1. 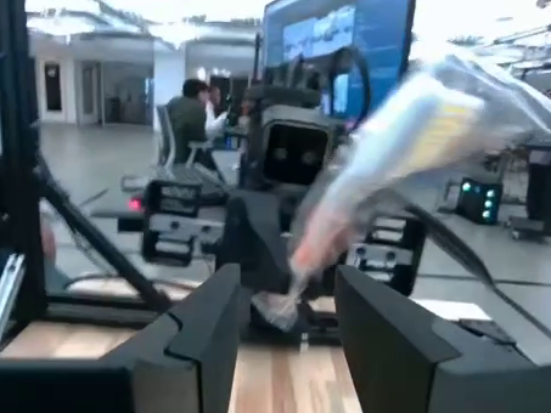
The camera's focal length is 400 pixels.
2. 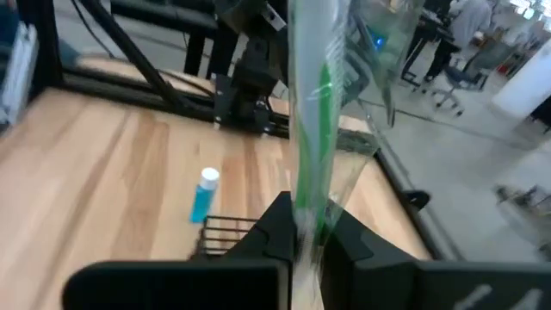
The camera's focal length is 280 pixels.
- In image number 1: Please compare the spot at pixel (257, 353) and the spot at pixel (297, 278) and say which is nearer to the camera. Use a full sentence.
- Comparing the spot at pixel (257, 353) and the spot at pixel (297, 278), the smaller distance from the camera belongs to the spot at pixel (297, 278).
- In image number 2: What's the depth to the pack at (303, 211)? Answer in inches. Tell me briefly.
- The pack at (303, 211) is at a depth of 3.2 inches.
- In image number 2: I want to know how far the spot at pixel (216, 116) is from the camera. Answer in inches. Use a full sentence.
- The picture puts the spot at pixel (216, 116) at a depth of 23.0 inches.
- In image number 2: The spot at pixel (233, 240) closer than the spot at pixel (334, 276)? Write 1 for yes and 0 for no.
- 0
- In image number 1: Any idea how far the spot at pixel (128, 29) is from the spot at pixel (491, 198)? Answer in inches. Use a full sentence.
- Measured point to point, the spot at pixel (128, 29) and the spot at pixel (491, 198) are 188.0 inches apart.
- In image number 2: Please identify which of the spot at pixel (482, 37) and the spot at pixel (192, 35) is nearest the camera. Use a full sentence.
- Of the spot at pixel (482, 37) and the spot at pixel (192, 35), the lower depth value goes to the spot at pixel (192, 35).
